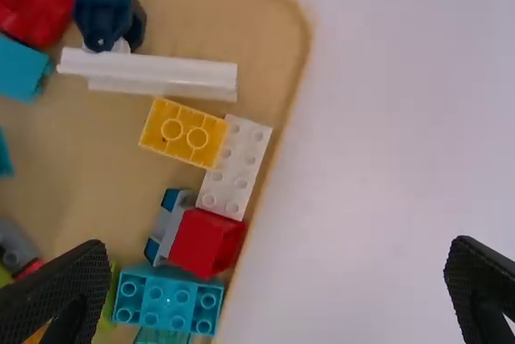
Up or down in image to aim the jaws at the wooden tray at column 262, row 37 - up
side shift to align with the wooden tray at column 262, row 37 - left by 0.4 inches
